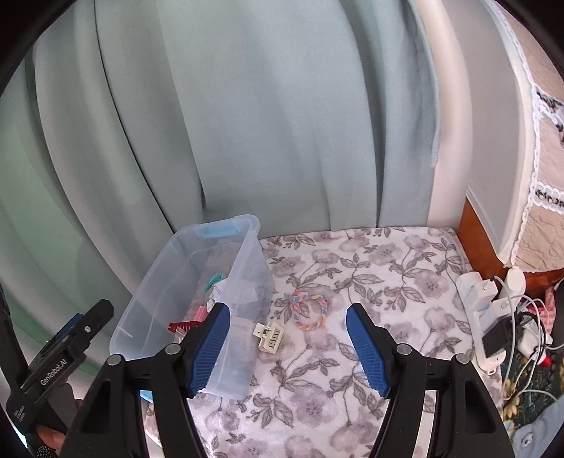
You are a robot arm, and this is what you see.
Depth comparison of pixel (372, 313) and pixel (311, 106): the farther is pixel (372, 313).
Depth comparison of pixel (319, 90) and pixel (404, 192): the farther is pixel (404, 192).
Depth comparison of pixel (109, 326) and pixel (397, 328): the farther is pixel (109, 326).
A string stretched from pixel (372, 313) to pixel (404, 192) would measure twenty-five centimetres.
